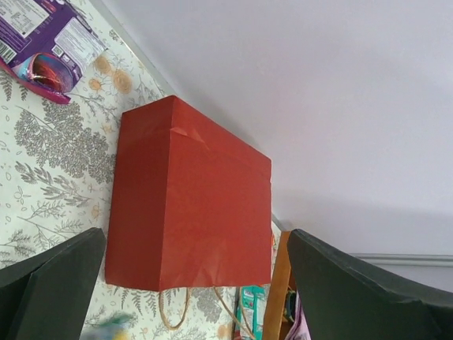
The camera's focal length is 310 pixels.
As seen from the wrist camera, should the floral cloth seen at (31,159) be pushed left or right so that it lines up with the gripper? right
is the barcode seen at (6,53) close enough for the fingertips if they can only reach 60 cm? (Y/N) Y
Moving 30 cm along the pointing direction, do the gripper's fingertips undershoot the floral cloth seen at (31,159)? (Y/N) N
